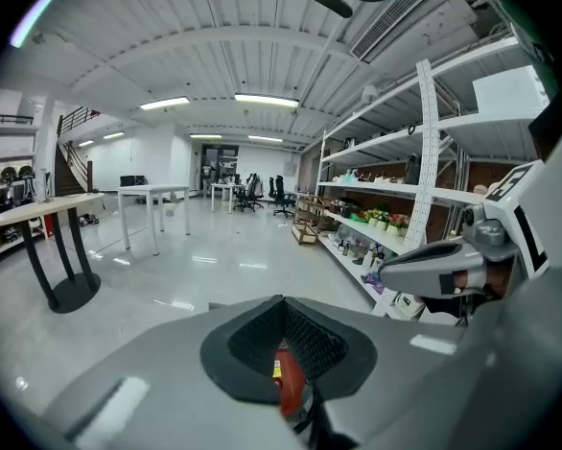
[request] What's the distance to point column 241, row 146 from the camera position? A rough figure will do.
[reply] 17 ft
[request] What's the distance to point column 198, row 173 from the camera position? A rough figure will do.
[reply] 18 ft
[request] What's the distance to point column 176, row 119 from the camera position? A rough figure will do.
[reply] 11 ft
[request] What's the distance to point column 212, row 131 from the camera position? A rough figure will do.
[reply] 15 ft
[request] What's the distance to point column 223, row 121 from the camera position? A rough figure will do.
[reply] 13 ft
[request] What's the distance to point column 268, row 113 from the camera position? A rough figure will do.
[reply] 11 ft
